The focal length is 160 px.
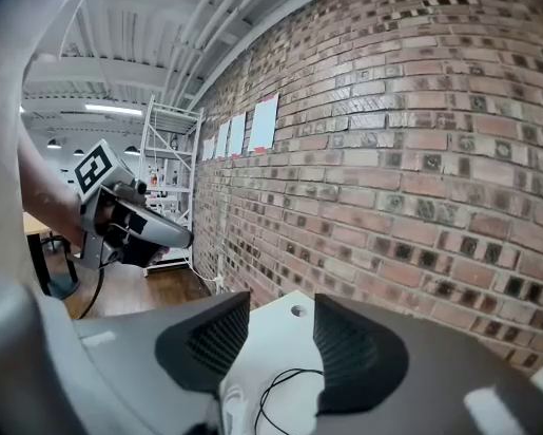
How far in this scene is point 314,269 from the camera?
1.864 feet

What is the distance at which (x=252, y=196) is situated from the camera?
0.865 meters

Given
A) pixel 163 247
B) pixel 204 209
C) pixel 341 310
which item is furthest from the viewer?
pixel 204 209

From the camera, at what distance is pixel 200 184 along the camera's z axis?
5.287 ft

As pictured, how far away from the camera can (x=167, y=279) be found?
163.4 cm

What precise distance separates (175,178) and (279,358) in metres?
2.349

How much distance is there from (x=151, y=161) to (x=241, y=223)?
5.846 ft

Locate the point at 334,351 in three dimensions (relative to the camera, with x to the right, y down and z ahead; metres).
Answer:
(0.036, 0.079, 0.074)

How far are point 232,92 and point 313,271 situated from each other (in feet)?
4.701

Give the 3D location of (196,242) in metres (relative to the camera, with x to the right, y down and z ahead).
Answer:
(-0.871, 0.287, 1.764)

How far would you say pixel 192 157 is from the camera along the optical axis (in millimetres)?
1692

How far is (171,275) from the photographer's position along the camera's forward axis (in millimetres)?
1726

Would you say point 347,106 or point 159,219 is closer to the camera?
point 159,219

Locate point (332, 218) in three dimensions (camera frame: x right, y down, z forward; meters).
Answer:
(0.205, 0.002, 0.509)

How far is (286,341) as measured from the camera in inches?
14.87

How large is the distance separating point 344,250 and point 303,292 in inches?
10.45

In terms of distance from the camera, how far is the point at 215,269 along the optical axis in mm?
1334

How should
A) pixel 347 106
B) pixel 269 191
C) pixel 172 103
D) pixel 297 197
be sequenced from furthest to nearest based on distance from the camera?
pixel 172 103 → pixel 269 191 → pixel 297 197 → pixel 347 106

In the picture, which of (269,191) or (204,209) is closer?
(269,191)

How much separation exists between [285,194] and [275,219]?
0.123 m

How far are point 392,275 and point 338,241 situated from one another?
194 mm

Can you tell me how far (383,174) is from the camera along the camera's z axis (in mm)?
378

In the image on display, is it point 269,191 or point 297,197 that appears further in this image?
point 269,191
